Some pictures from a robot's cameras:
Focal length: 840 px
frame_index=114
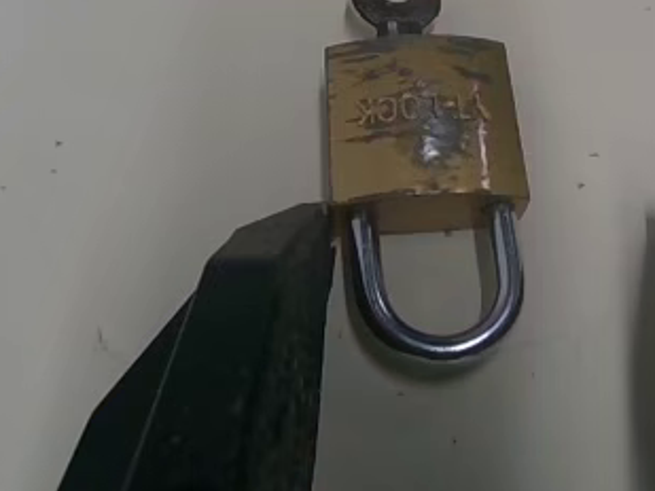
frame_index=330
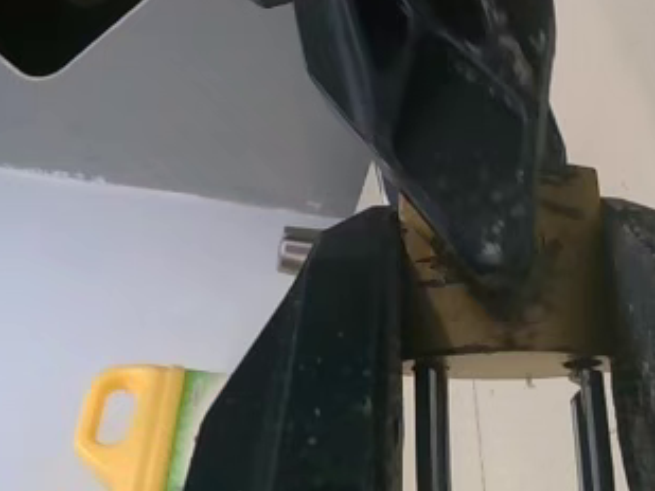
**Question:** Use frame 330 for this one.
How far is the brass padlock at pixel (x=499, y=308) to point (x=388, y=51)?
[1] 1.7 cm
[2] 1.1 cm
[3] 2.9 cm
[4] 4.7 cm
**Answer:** [3]

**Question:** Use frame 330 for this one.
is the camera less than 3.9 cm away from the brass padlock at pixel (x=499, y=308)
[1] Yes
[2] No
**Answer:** [2]

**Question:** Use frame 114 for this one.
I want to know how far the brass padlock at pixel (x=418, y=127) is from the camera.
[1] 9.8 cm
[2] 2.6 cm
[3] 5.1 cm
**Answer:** [1]

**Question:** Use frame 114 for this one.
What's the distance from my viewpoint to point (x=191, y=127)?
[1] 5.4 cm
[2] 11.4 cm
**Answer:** [2]

